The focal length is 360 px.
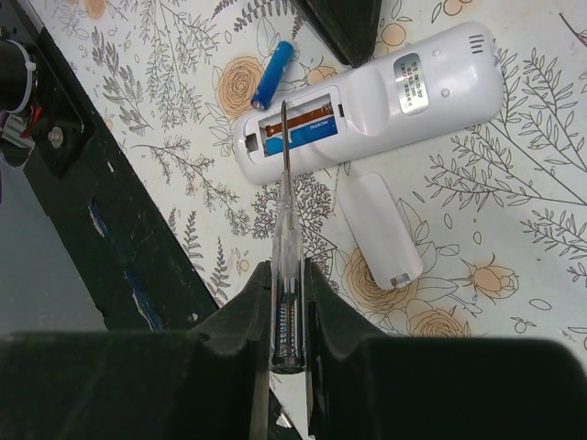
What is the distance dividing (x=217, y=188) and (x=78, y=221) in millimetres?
171

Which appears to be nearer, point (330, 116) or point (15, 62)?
point (330, 116)

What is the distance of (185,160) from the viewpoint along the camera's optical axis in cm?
26.1

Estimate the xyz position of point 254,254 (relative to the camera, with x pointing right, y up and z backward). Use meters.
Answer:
(-0.026, -0.020, -0.237)

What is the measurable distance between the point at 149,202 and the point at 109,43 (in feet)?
0.446

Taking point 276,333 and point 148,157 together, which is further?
point 148,157

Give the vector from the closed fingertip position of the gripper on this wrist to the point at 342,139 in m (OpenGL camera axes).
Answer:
(0.026, 0.062, -0.033)

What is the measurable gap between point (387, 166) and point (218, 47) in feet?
0.464

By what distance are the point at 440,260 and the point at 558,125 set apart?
0.079 metres

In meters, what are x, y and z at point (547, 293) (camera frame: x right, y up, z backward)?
(0.115, -0.032, -0.161)

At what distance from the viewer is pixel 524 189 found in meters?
0.163

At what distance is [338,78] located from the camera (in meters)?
0.182

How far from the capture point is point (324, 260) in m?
0.213

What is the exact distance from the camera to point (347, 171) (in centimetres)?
20.3

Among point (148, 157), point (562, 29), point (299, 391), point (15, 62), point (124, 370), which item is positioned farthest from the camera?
point (15, 62)

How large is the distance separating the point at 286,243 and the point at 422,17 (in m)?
0.135

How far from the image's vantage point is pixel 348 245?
0.206 metres

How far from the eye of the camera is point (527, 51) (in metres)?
0.158

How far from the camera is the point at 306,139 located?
7.50 inches

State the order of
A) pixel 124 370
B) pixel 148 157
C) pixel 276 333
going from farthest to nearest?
pixel 148 157 → pixel 276 333 → pixel 124 370

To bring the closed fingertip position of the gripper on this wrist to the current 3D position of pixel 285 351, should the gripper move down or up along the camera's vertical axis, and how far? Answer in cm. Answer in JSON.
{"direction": "down", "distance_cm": 1.8}

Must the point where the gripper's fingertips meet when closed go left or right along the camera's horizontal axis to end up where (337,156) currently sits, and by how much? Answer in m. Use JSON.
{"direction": "right", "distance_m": 0.024}

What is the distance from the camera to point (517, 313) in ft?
0.548

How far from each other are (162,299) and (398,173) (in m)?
0.205

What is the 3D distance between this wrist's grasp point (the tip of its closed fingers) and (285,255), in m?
0.016

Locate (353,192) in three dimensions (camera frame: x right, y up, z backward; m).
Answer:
(0.033, 0.017, -0.200)

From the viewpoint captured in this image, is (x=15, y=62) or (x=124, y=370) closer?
(x=124, y=370)
